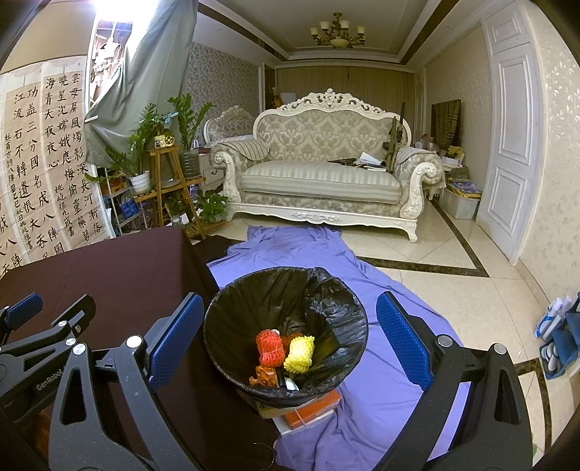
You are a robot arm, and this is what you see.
Operator: Could you estimate how far the purple sheet at x=290, y=254 is from the camera? [meters]
Robot: 1.47 m
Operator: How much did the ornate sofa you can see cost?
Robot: I can't tell from the photo.
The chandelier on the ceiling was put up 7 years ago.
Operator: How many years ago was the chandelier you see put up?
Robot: The chandelier was put up 7 years ago.
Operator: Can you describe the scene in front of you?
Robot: I'm in a living room with an ornate, pale sofa at the back, potted plants on the left and a chandelier on the ceiling. Close to me, a round container lined with black plastic holds a few colourful items, with a purple cloth spread out around it. A dark brown surface is on the left, and parts of my grippers show at both sides.
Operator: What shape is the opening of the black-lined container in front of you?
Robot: Its opening is round.
